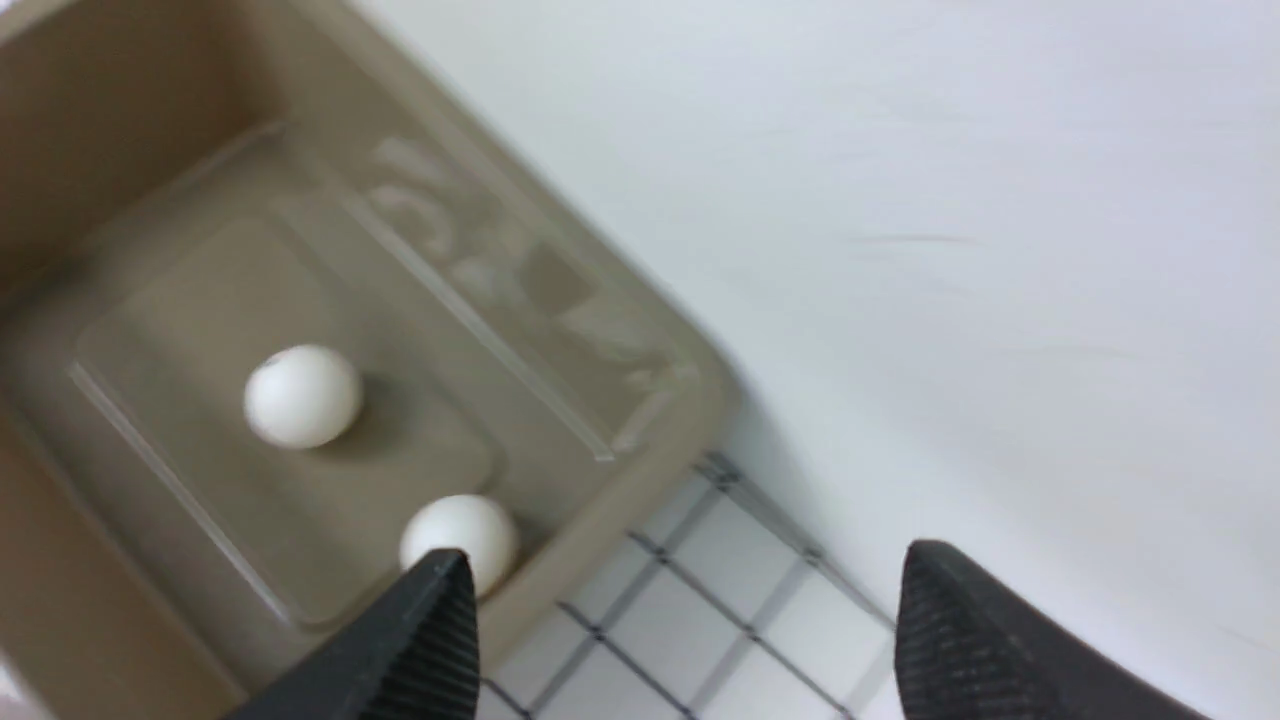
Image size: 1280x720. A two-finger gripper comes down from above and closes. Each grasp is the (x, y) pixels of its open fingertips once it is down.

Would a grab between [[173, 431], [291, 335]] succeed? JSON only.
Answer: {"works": false, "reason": "slips"}

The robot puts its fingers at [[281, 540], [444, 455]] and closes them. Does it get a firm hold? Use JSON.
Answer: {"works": false, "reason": "misses"}

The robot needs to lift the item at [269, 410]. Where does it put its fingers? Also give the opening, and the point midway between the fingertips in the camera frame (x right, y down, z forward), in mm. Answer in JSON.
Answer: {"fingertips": [[250, 459], [376, 361]], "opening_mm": 61, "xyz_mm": [-139, 13, 367]}

